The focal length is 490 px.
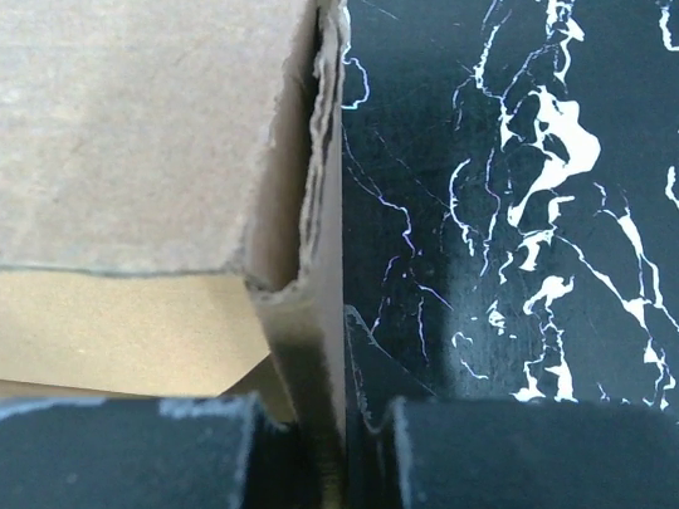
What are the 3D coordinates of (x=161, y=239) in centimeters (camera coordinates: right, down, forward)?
(-1.9, -0.2, 5.3)

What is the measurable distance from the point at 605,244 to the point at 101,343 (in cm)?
20.1

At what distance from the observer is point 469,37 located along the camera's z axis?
0.21 meters

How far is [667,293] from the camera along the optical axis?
20.0 cm

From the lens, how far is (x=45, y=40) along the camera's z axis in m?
0.07

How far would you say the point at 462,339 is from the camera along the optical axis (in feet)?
0.68

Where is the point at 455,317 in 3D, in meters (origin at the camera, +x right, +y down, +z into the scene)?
(0.049, 0.026, 0.208)

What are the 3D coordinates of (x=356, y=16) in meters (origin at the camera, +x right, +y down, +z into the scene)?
(0.007, -0.102, 0.210)

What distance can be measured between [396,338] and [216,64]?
0.16m

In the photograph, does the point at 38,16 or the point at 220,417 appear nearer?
the point at 220,417

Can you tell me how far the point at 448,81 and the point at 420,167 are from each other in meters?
0.04

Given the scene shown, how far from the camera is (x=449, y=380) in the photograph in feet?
0.68

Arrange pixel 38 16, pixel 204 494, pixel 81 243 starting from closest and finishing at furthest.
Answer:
pixel 204 494 < pixel 81 243 < pixel 38 16

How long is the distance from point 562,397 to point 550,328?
2.9 centimetres

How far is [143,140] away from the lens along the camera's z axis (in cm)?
6.2

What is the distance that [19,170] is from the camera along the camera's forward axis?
6.0cm

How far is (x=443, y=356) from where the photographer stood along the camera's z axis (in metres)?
0.21

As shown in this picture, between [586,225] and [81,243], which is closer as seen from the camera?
[81,243]

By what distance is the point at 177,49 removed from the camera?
72 millimetres

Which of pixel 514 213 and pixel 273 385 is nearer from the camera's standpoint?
pixel 273 385

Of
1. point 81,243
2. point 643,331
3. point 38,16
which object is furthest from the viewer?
point 643,331

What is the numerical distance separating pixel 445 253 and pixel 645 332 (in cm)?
8.7

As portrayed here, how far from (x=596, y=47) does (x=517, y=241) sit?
8.7 centimetres
